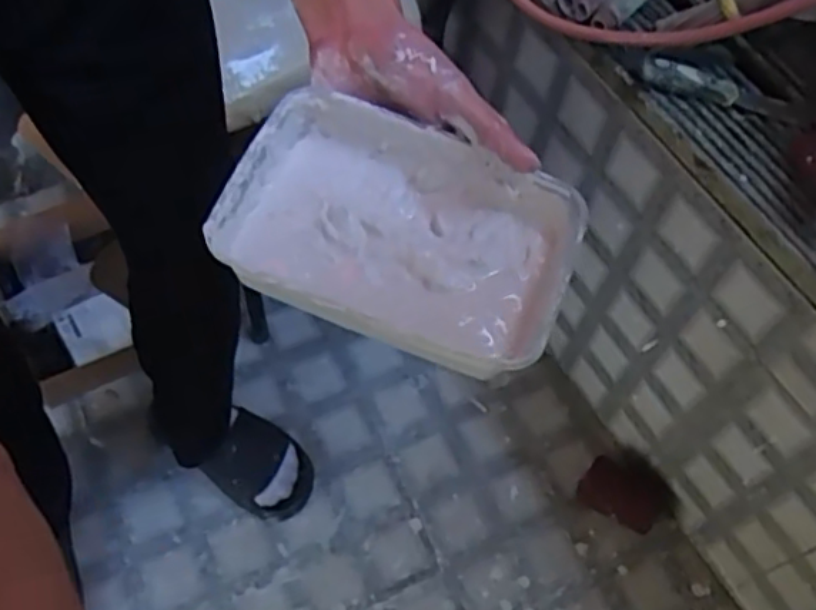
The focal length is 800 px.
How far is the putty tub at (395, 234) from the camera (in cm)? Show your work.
Opposite edges: (235, 166), (563, 297)
Physical span ≈ 17.7 cm
Apparent span = √((563 - 235)² + (297 - 166)²) = 353 px
Distance = focal length · physical span / apparent span = 800 · 17.7 / 353 = 40.1 cm
